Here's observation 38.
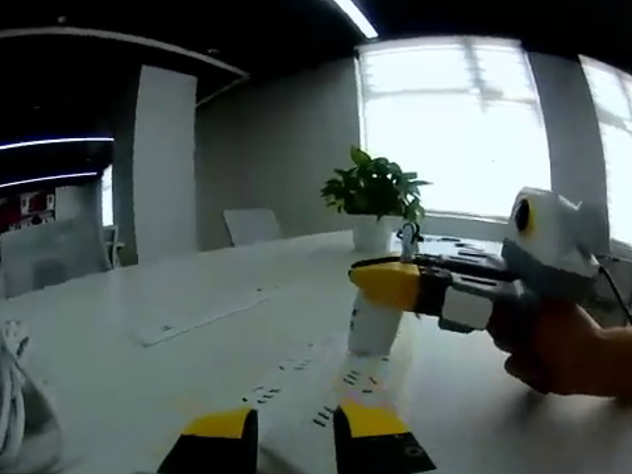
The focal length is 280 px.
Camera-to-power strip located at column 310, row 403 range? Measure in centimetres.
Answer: 14.0
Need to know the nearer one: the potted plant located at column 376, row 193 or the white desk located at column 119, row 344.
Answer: white desk
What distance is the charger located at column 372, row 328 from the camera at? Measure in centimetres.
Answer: 19.9
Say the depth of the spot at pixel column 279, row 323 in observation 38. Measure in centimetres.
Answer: 33.7
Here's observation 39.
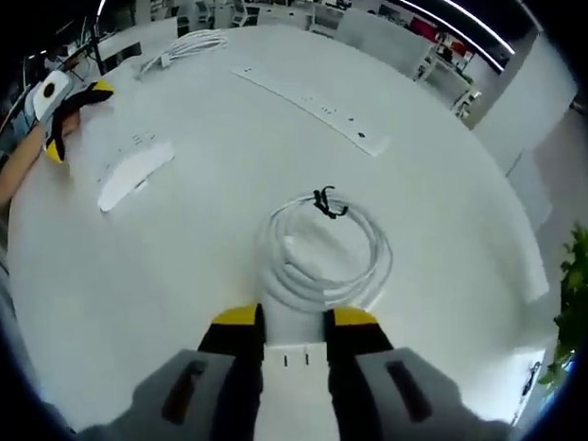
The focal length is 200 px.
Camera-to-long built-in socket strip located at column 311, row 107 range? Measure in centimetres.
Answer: 24.9
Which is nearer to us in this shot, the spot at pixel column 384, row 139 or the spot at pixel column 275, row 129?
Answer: spot at pixel column 275, row 129
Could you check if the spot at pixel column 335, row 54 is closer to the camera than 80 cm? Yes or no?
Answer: Yes.
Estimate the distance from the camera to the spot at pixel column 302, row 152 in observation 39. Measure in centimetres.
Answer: 20.2
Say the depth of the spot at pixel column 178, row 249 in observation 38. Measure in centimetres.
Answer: 258.8
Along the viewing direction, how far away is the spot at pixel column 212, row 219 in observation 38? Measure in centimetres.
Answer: 339.0
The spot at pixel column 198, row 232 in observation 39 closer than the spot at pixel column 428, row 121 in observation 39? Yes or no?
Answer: Yes.
